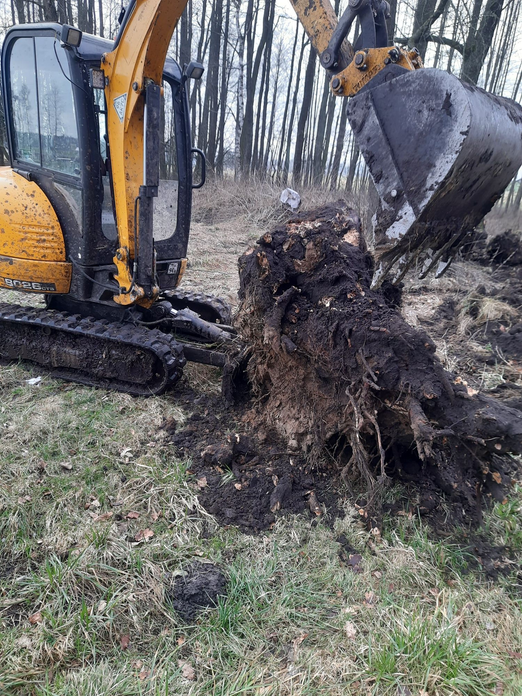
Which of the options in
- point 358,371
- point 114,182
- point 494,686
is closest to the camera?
point 494,686

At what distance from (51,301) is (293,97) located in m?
23.1

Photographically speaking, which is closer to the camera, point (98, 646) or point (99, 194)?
point (98, 646)

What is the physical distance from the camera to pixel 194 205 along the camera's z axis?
14961 mm

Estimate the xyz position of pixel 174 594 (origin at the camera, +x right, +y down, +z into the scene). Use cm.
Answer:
(-47, 133, 245)

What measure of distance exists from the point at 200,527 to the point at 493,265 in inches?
330

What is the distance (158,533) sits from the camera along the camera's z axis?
2.79m

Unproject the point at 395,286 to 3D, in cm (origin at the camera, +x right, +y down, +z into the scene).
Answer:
(105, -48, 351)

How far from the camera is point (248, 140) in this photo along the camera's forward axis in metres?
18.2

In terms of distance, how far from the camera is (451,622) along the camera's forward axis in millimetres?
2250

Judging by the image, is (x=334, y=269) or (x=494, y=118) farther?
(x=334, y=269)

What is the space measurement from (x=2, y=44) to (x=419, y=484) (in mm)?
5355

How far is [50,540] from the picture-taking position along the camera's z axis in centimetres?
266

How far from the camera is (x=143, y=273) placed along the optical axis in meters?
4.29

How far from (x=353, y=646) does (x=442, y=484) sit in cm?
124

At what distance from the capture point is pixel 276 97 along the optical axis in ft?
92.9

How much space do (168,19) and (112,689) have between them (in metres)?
4.54

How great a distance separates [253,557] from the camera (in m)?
2.66

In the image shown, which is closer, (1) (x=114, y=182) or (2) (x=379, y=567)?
(2) (x=379, y=567)

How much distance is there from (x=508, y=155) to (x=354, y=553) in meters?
2.50

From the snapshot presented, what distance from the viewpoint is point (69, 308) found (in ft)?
16.3

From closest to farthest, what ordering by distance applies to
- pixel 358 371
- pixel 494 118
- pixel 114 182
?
pixel 494 118, pixel 358 371, pixel 114 182

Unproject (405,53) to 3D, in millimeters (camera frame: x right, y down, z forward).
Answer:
(831, -1695, 2600)
